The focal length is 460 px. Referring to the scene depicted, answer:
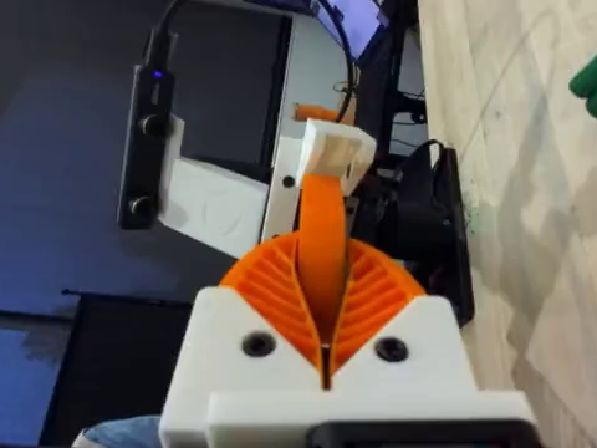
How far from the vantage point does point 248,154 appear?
233.2 centimetres

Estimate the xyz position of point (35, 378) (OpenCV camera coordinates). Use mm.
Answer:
(-1156, 683, 2055)

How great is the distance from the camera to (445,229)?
447 millimetres

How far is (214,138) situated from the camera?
2.341 m

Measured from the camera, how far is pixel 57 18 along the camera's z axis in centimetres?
243.6

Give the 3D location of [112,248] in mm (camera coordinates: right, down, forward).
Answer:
(-889, 116, 2218)

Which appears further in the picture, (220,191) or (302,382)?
(220,191)

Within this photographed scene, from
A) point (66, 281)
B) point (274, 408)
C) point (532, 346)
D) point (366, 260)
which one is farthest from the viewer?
point (66, 281)

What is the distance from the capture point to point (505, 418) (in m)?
0.088

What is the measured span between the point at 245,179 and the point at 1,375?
223.9 cm

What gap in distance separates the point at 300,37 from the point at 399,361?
2626 mm

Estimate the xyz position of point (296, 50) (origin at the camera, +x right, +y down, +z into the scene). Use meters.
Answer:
(-0.009, -0.957, 2.493)

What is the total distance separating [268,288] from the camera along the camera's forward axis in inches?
5.42

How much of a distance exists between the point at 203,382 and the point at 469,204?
390 millimetres

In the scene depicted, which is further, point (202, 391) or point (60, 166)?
point (60, 166)

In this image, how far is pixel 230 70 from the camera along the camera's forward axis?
7.975 feet

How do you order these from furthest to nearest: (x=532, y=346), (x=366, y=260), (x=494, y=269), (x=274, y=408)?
(x=494, y=269) > (x=532, y=346) > (x=366, y=260) > (x=274, y=408)

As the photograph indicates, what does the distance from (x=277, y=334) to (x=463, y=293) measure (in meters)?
0.337

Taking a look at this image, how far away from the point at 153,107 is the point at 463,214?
0.999 ft

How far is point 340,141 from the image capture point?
23.9 centimetres

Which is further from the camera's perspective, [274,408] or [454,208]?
[454,208]

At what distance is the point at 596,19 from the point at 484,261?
0.203 m

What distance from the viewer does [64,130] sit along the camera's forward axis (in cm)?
231.3
